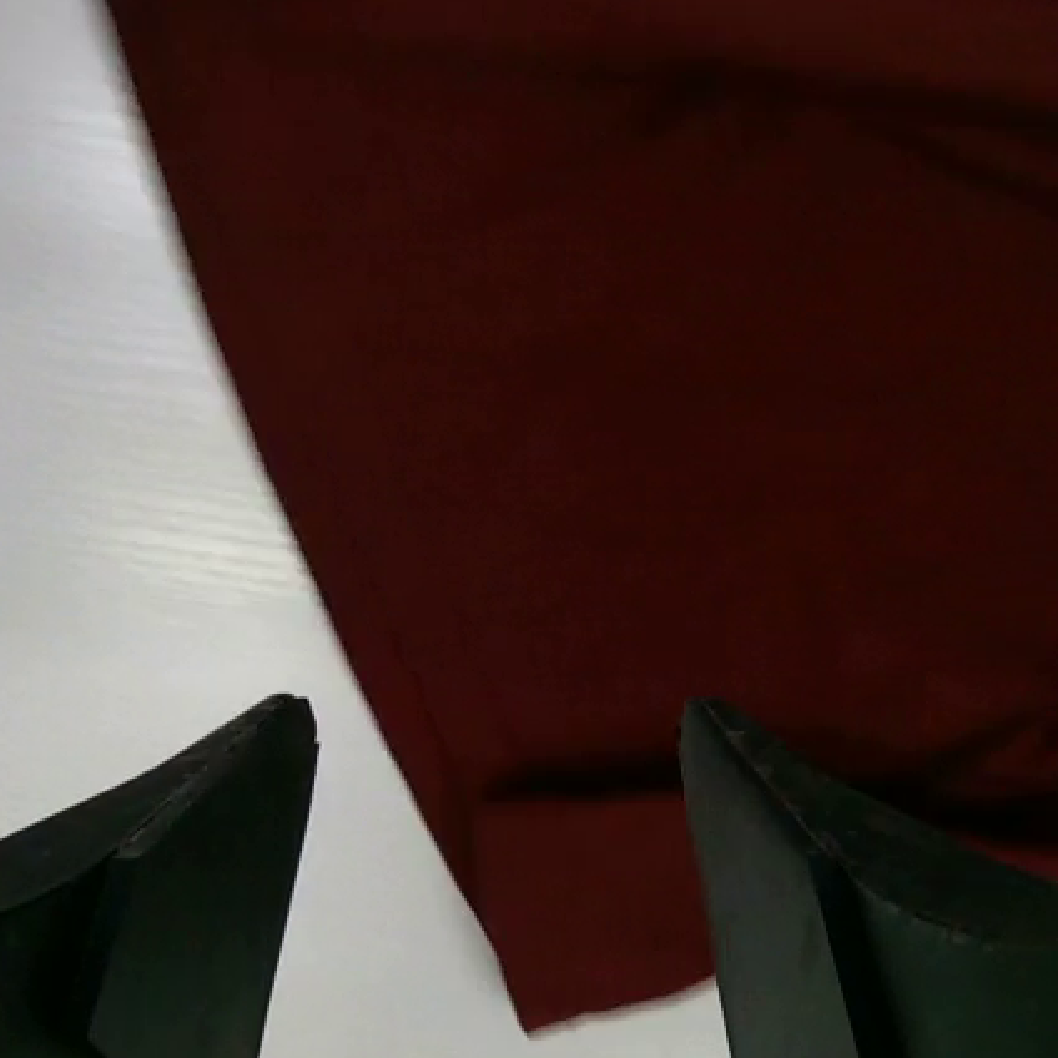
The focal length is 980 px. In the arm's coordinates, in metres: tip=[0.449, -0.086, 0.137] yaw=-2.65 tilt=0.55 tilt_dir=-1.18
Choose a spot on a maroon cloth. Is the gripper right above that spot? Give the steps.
Maroon cloth: at (834, 365)
Spot straight below the gripper: (485, 513)
Offset right in the picture ≈ 0.092 m
Offset up in the picture ≈ 0.038 m
Picture right, in the arm's axes = (cos(yaw), sin(yaw)) = (cos(-2.65), sin(-2.65)) = (-0.882, -0.472)
Picture up, in the arm's axes = (-sin(yaw), cos(yaw)) = (0.472, -0.882)
Move = offset right · picture right + offset up · picture up = 0.092 · (-0.882, -0.472) + 0.038 · (0.472, -0.882) = (-0.063, -0.077) m
New position = tip + move = (0.449, -0.086) + (-0.063, -0.077) = (0.386, -0.163) m
Length of the move = √((-0.063)² + (-0.077)²) = 0.099 m
Lined up (within 0.02 m)? 0.099 ≥ 0.02, so no
